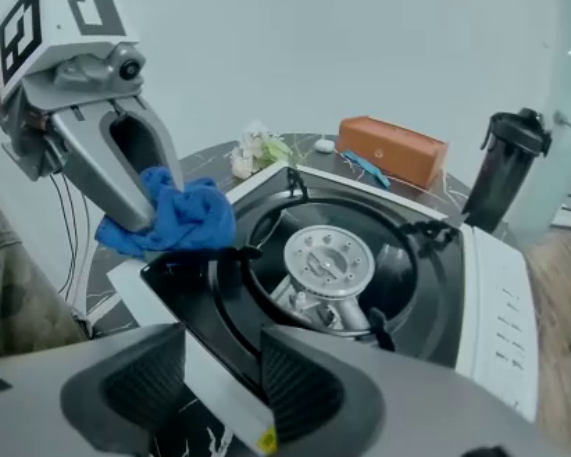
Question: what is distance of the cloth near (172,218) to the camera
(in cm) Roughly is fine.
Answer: The cloth near (172,218) sits about 11 cm away.

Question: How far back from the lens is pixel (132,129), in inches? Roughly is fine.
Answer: About 5 in.

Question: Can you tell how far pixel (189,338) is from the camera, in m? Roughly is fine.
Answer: About 0.11 m.

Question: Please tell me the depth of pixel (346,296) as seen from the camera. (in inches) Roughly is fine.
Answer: Depth: 6 in.

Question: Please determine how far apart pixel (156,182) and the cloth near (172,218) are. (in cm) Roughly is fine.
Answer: That's roughly 3 cm.

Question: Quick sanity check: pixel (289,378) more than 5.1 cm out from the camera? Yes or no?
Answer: Yes.

